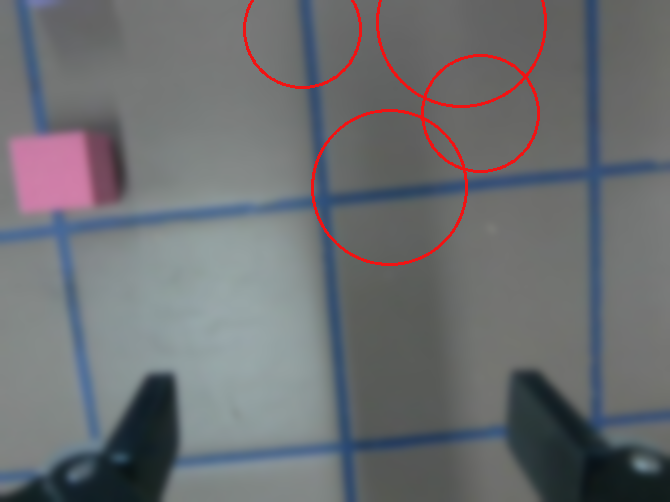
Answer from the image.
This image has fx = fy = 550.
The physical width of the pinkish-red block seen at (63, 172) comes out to 7.9 centimetres.
